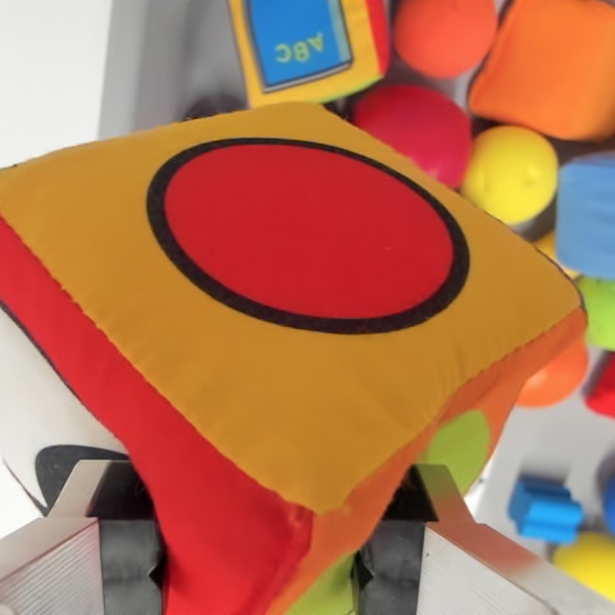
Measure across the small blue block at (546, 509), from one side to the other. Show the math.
Actual span ≈ 4.4 cm
Edges: (541, 538), (551, 482)
Span in the image = √((551 − 541)² + (538 − 482)²) = 57 px
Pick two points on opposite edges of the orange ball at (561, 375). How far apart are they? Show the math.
Actual span ≈ 5.1 cm
Edges: (525, 405), (587, 355)
Span in the image = √((587 − 525)² + (405 − 355)²) = 80 px
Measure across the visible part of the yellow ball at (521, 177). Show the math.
Actual span ≈ 5.3 cm
Edges: (469, 163), (555, 187)
Span in the image = √((555 − 469)² + (187 − 163)²) = 89 px
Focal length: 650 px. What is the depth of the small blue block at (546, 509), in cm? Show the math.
Depth = focal length × actual span ÷ span in the image = 650 × 4.4 ÷ 57 = 50.2 cm
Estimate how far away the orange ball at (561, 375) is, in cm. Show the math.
Depth = focal length × actual span ÷ span in the image = 650 × 5.1 ÷ 80 = 41.4 cm
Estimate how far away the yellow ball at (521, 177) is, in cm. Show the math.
Depth = focal length × actual span ÷ span in the image = 650 × 5.3 ÷ 89 = 38.7 cm
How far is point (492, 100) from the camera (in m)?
0.415
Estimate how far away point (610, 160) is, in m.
0.386
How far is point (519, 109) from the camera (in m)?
0.405
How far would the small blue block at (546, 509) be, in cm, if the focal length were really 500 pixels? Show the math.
Depth = focal length × actual span ÷ span in the image = 500 × 4.4 ÷ 57 = 38.6 cm
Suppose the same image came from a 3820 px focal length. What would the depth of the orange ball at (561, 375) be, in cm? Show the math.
Depth = focal length × actual span ÷ span in the image = 3820 × 5.1 ÷ 80 = 243.5 cm
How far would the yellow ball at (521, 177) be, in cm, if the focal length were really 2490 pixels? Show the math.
Depth = focal length × actual span ÷ span in the image = 2490 × 5.3 ÷ 89 = 148.3 cm
